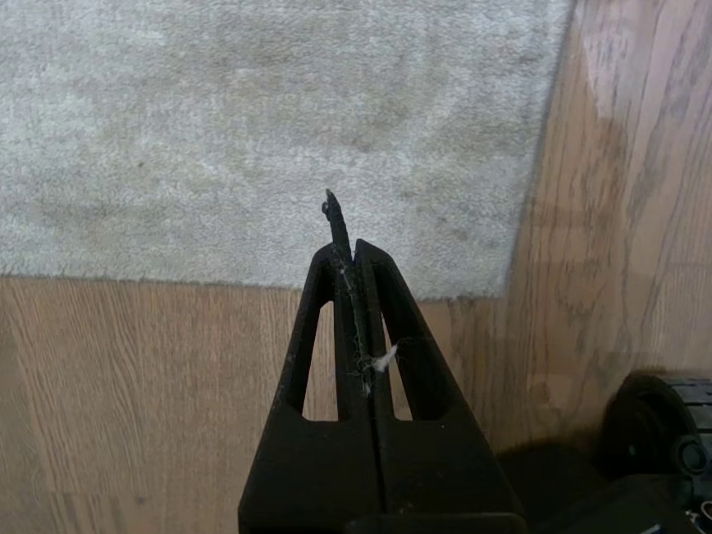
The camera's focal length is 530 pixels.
Input: Check whether the distance from the camera to the spot at pixel <591, 285> is below 10 in. (Y/N)
Output: N
Input: What's the distance to the spot at pixel <577, 171> from the camera position? Answer in inches. Leave out the unit.
Output: 19.3
Input: Which of these two is further from the camera: the spot at pixel <144, 122>, the spot at pixel <103, 462>?
Output: spot at pixel <103, 462>
Input: Find the distance between the spot at pixel <251, 107> and the camera. Answer in inches. Leave out the unit.
Output: 17.4
Input: Find the real distance, not the image one, between the spot at pixel <577, 171> and the spot at pixel <591, 285>. Answer in inches. Leave out the unit.
Output: 4.5
Input: Based on this photo, what's the distance between the spot at pixel <371, 205> and the spot at pixel <251, 107>? Answer in inches. Leave out the unit.
Output: 5.2
Input: Tell me the distance from the camera to the spot at pixel <371, 205>. Answer in inches. Leave out the unit.
Output: 18.7
